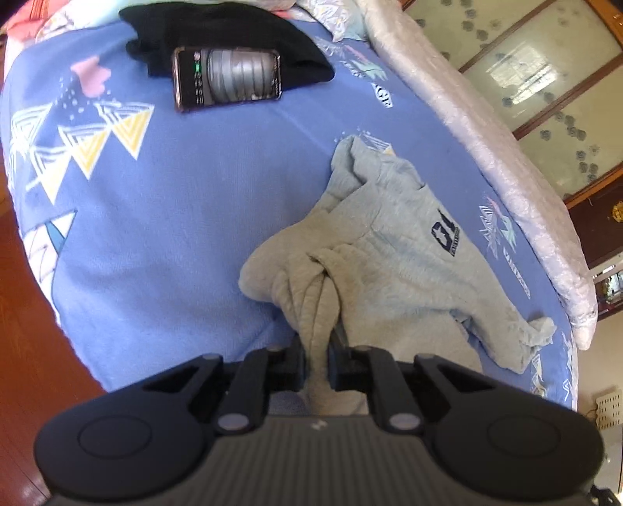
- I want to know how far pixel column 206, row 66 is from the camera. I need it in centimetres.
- 23.7 centimetres
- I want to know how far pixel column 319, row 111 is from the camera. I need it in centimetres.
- 37.8 centimetres
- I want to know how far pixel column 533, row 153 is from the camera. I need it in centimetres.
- 160.1 centimetres
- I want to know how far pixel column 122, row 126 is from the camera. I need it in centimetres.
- 19.3 centimetres
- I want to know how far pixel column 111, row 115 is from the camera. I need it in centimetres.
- 18.9 centimetres
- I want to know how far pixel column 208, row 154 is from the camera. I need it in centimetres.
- 24.1 centimetres
